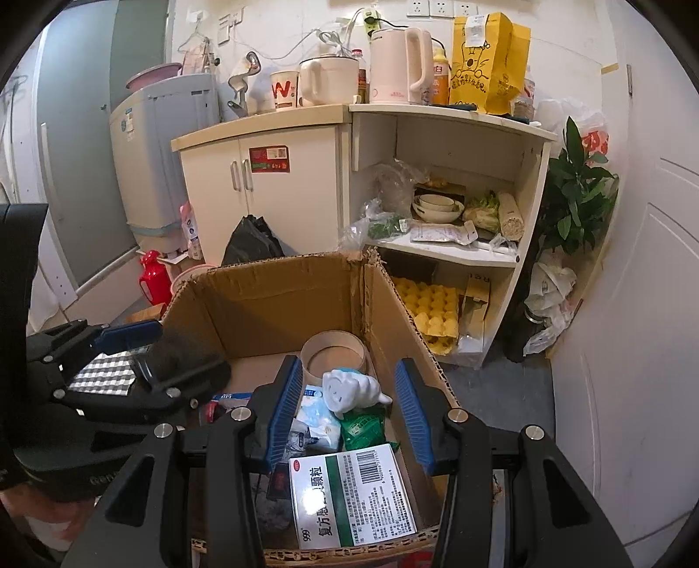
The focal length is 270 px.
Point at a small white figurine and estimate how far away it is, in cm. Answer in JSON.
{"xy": [349, 386], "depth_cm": 24.7}
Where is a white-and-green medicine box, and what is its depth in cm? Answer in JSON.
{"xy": [354, 498], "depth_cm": 14.5}
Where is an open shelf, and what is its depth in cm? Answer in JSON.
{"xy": [437, 251], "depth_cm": 67.1}
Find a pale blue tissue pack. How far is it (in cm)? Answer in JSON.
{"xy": [316, 421], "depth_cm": 25.5}
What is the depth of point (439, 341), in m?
0.880
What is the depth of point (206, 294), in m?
0.291
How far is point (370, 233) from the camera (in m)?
0.679
